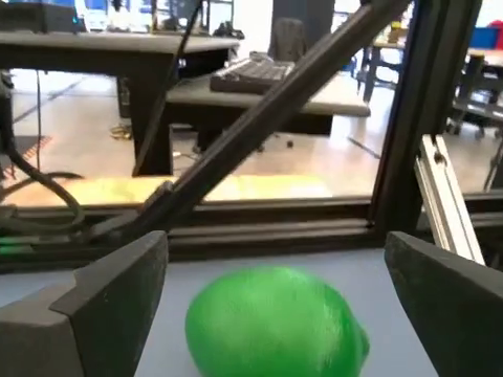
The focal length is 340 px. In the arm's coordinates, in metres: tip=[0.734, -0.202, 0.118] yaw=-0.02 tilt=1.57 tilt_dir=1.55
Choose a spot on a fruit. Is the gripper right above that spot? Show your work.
Fruit: at (278, 320)
Spot straight below the gripper: (263, 369)
Error right in the image ≈ 0.006 m
Error up in the image ≈ 0.014 m
Image right, in the arm's axes = (cos(yaw), sin(yaw)) = (cos(-0.02), sin(-0.02)) = (1.000, -0.020)
Image up, in the arm's axes = (-sin(yaw), cos(yaw)) = (0.020, 1.000)
Move = error right · image right + error up · image up = 0.006 · (1.000, -0.020) + 0.014 · (0.020, 1.000) = (0.006, 0.014) m
New position = tip + move = (0.734, -0.202) + (0.006, 0.014) = (0.740, -0.188) m
Length of the move = √(0.006² + 0.014²) = 0.015 m
Lined up (within 0.02 m)? 0.015 < 0.02, so yes
